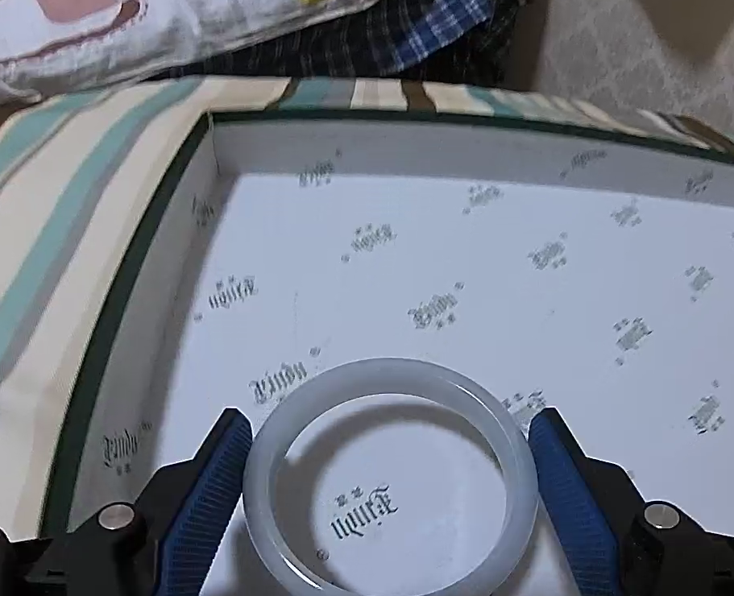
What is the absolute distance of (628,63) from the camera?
71.9 cm

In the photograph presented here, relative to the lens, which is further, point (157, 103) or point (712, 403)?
point (157, 103)

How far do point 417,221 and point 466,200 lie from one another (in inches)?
1.08

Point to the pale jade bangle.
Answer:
(386, 502)

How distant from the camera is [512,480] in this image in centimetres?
11.4

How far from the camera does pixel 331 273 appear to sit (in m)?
0.185

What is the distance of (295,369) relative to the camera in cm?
15.8

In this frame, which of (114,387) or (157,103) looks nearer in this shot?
(114,387)

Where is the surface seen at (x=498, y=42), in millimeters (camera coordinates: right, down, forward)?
(245, -487, 835)

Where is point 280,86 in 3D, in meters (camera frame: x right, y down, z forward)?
(-0.063, -0.151, 0.330)

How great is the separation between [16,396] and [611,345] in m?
0.216

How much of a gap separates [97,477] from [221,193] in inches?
5.48

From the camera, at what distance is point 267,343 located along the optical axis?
0.164 meters

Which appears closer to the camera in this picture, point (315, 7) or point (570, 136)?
point (570, 136)

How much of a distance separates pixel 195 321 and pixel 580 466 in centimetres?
13.3

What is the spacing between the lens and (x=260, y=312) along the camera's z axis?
0.172 meters

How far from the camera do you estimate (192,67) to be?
46.3 cm

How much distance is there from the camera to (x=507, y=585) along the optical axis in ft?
0.371
